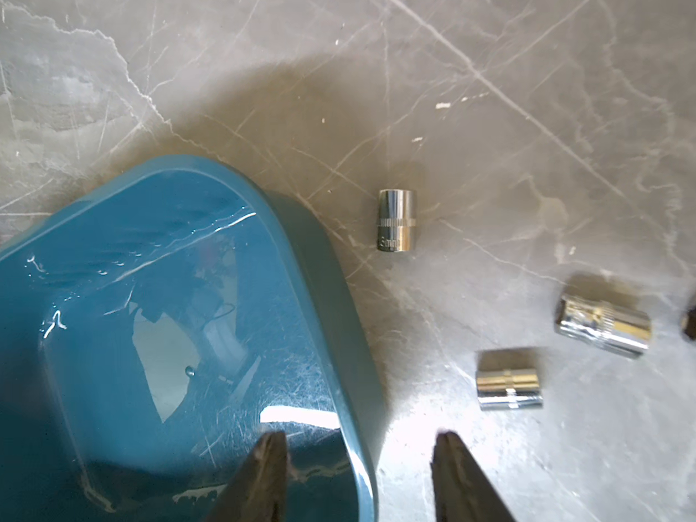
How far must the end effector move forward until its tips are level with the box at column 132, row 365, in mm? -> 111 millimetres.
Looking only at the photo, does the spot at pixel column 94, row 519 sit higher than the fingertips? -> No.
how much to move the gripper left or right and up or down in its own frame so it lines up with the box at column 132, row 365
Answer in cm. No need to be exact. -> Left: 14 centimetres, then down: 8 centimetres.
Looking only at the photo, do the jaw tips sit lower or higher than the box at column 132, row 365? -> Lower.
